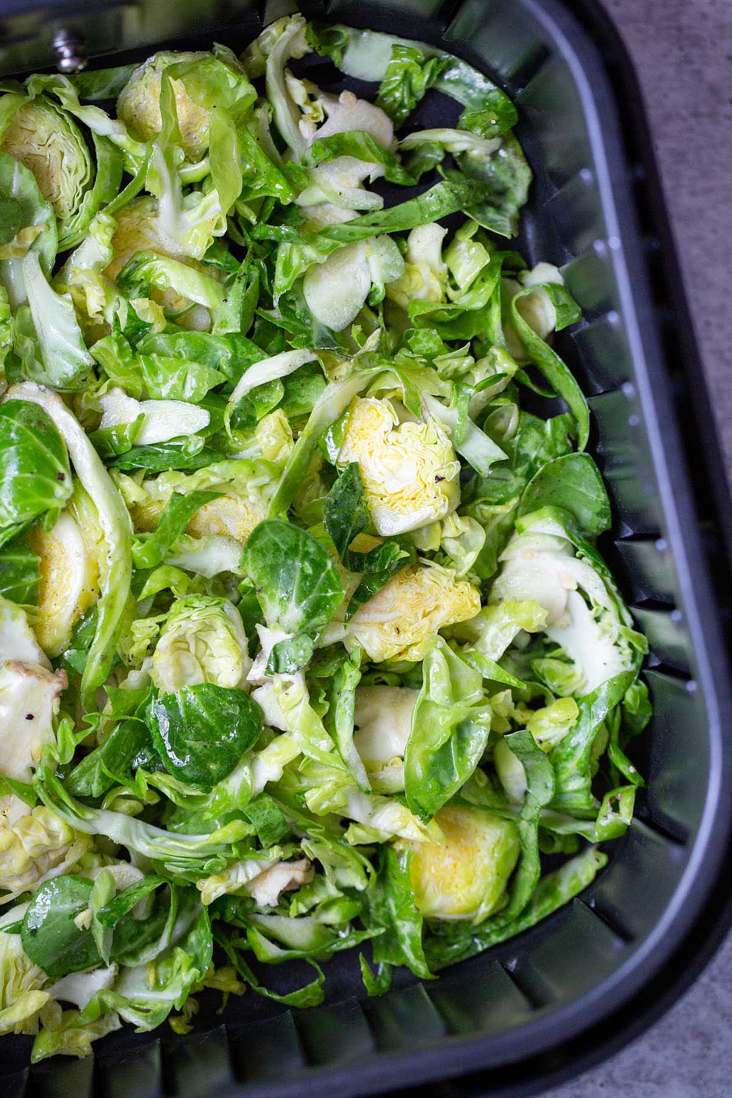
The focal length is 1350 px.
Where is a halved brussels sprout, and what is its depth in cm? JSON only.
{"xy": [63, 580], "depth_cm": 25.5}
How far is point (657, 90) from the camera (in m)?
0.317
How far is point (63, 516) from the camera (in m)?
0.255
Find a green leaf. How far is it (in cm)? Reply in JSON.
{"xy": [443, 731], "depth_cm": 25.5}
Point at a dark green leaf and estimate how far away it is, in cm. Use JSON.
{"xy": [292, 576], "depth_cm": 24.9}
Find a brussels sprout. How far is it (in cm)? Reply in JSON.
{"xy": [568, 603], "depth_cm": 27.1}
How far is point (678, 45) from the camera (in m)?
0.316
